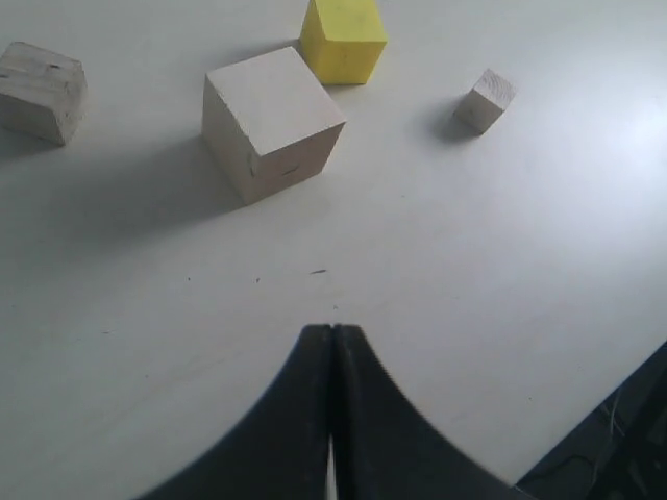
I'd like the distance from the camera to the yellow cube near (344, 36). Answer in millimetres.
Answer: 458 mm
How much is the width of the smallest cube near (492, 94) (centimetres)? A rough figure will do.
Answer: 4 cm
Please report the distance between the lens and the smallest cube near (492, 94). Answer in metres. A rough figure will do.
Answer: 0.51 m
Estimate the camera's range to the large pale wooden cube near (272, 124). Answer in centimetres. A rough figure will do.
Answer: 38 cm
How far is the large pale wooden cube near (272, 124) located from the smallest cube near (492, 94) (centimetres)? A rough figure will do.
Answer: 24 cm
